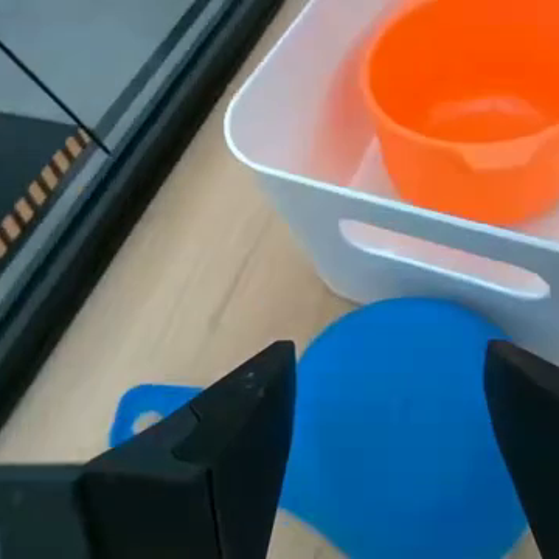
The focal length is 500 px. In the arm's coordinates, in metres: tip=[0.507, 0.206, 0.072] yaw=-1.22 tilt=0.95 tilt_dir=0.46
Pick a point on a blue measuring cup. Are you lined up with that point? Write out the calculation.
Blue measuring cup: pixel (395, 412)
Going straight down, the gripper lands at: (397, 411)
Offset right in the image ≈ -0.001 m
Offset up in the image ≈ -0.001 m
Image right, in the arm's axes = (cos(yaw), sin(yaw)) = (cos(-1.22), sin(-1.22)) = (0.344, -0.939)
Image up, in the arm's axes = (-sin(yaw), cos(yaw)) = (0.939, 0.344)
Move = offset right × image right + offset up × image up = -0.001 × (0.344, -0.939) + (-0.001) × (0.939, 0.344) = (-0.001, 0.001) m
Goal = tip + move = (0.507, 0.206) + (-0.001, 0.001) = (0.506, 0.207) m
Distance to move = √((-0.001)² + 0.001²) = 0.001 m
Lined up (within 0.02 m)? 0.001 < 0.02, so yes
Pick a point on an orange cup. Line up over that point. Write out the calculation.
Orange cup: pixel (486, 101)
Going straight down, the gripper lands at: (397, 411)
Offset right in the image ≈ 0.044 m
Offset up in the image ≈ 0.136 m
Image right, in the arm's axes = (cos(yaw), sin(yaw)) = (cos(-1.22), sin(-1.22)) = (0.344, -0.939)
Image up, in the arm's axes = (-sin(yaw), cos(yaw)) = (0.939, 0.344)
Move = offset right × image right + offset up × image up = 0.044 × (0.344, -0.939) + 0.136 × (0.939, 0.344) = (0.143, 0.005) m
Goal = tip + move = (0.507, 0.206) + (0.143, 0.005) = (0.650, 0.211) m
Distance to move = √(0.143² + 0.005²) = 0.143 m
Lined up to begin with (within 0.02 m)? 0.143 ≥ 0.02, so no
